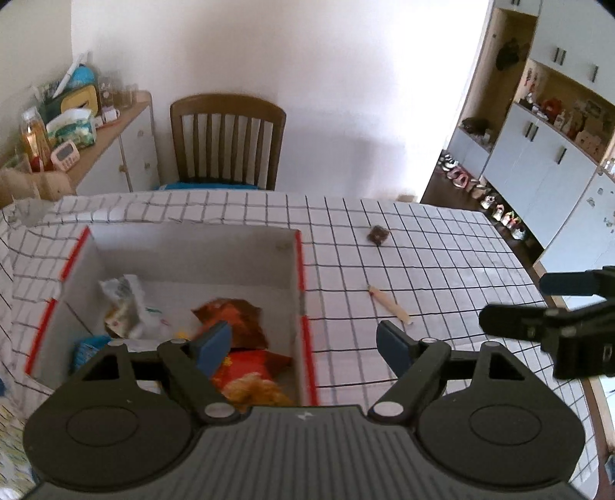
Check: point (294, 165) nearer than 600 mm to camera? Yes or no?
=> no
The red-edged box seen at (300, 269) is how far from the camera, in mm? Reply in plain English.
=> The red-edged box seen at (300, 269) sits about 282 mm away.
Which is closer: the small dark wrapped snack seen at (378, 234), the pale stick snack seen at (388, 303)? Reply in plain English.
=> Should be the pale stick snack.
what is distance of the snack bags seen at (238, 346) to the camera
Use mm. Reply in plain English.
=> Maybe 266 mm.
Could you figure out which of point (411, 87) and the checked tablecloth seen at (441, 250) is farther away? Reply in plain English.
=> It's point (411, 87).
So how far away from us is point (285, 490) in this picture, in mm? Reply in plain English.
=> 34 mm or so.
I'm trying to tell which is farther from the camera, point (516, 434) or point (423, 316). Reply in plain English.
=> The farther one is point (423, 316).
